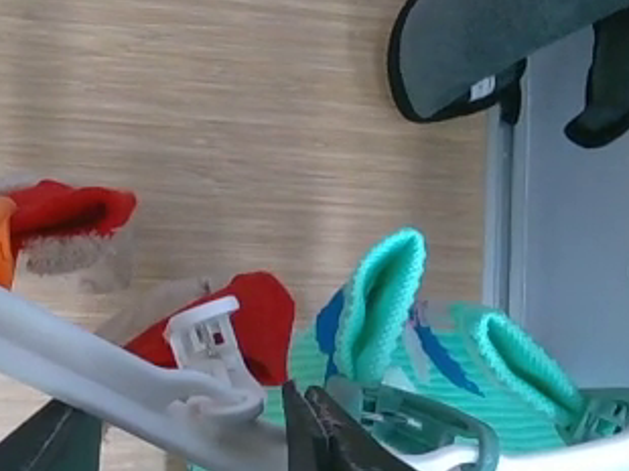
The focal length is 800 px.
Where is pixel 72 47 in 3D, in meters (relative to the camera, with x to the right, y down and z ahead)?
(-0.143, -0.111, 0.464)

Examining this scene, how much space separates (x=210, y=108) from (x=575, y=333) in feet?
0.868

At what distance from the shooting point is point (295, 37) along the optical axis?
1.664 ft

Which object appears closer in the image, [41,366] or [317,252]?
[41,366]

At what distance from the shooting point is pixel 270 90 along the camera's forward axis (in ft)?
1.638

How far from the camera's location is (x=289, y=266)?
0.494 meters

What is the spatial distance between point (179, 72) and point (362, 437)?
0.402 metres

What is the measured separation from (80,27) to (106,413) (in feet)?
1.252

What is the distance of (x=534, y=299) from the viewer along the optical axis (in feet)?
1.768

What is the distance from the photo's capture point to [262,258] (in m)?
0.489

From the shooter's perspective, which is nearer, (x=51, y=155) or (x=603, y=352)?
(x=51, y=155)

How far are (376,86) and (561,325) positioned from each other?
0.191 meters

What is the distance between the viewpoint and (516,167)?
0.546 meters

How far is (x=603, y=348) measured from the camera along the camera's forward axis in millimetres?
493

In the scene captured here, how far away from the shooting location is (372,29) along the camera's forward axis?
0.524 meters

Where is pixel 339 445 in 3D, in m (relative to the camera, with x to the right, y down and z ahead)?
(0.003, 0.028, 0.107)

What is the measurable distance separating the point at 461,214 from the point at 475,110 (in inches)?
2.58

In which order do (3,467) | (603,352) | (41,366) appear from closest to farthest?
(3,467)
(41,366)
(603,352)

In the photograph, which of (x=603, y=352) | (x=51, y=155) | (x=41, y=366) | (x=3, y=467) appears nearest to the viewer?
(x=3, y=467)

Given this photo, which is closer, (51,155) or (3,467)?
(3,467)

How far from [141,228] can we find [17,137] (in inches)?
3.51

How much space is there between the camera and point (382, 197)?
51.6 cm

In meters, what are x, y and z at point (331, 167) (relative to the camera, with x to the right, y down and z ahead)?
(0.009, -0.042, 0.507)
